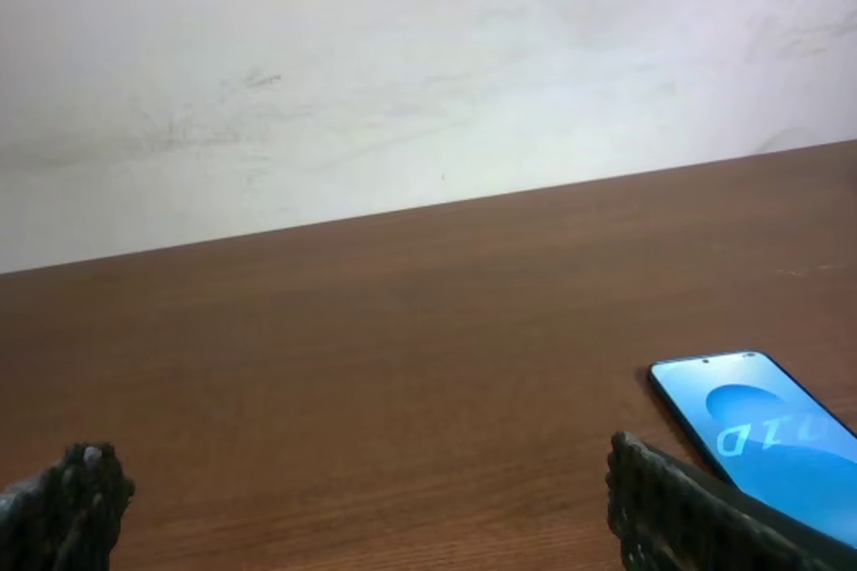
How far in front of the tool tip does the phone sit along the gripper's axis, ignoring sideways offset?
5.4 inches.
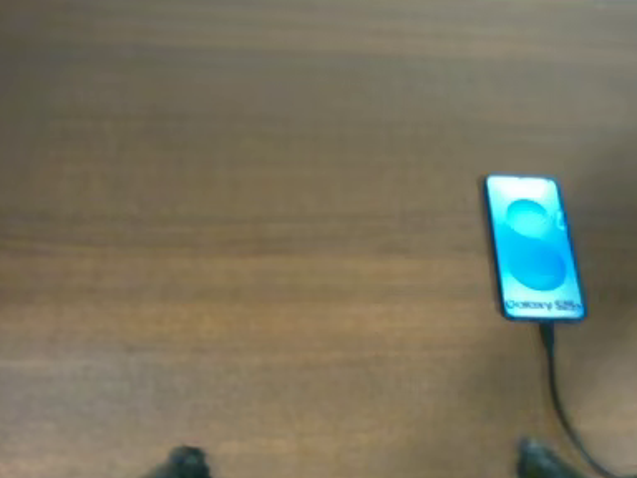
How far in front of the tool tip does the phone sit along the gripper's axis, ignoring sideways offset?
14.4 inches.
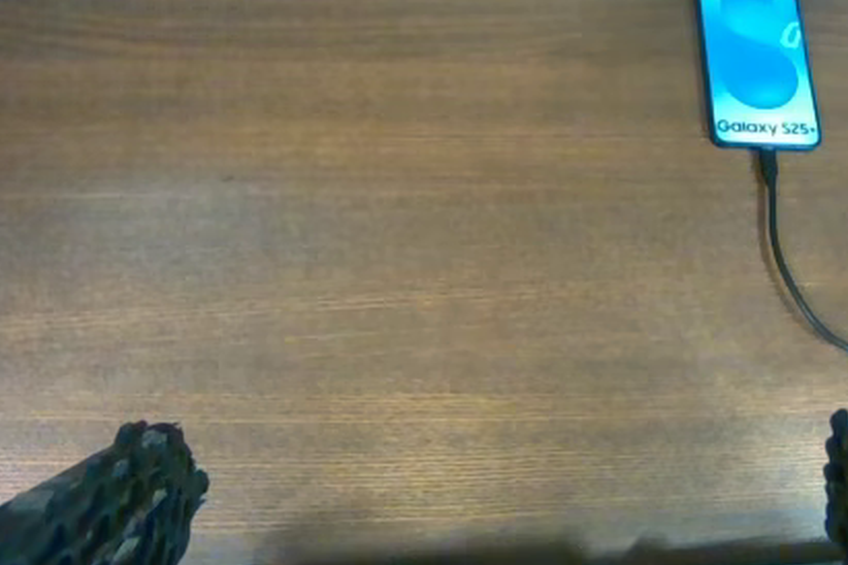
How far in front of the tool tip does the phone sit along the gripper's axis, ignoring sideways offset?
16.4 inches.
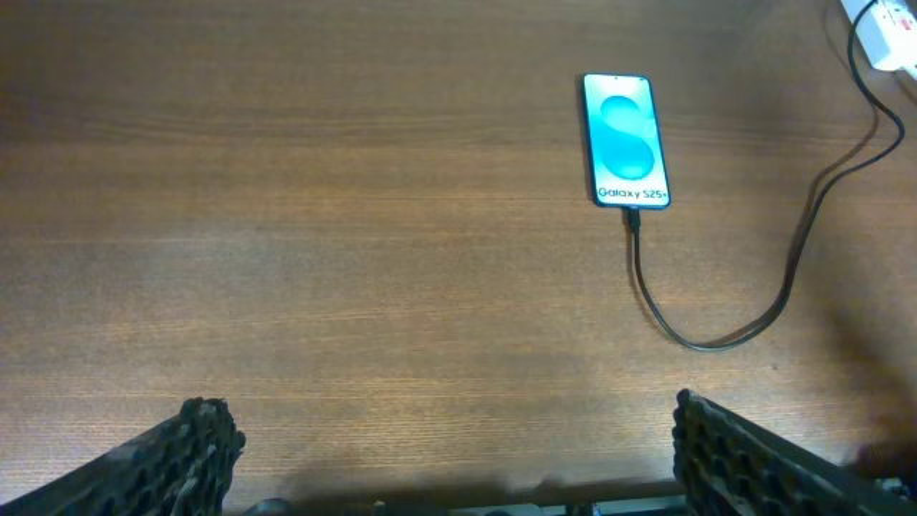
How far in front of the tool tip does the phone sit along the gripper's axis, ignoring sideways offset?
16.4 inches.
